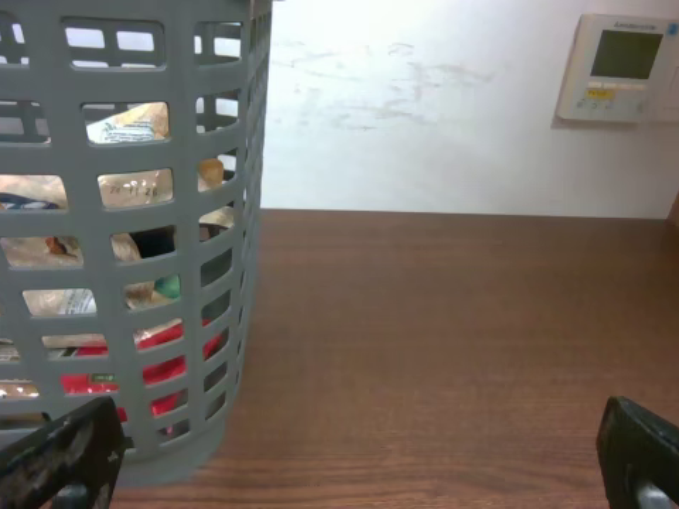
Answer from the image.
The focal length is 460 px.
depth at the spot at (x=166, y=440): 26 centimetres
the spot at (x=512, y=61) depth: 55 centimetres
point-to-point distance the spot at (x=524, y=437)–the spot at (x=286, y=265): 29 centimetres
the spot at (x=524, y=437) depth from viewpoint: 31 centimetres
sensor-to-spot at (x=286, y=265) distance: 50 centimetres
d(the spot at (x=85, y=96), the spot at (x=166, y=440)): 19 centimetres
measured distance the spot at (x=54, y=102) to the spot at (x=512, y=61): 54 centimetres
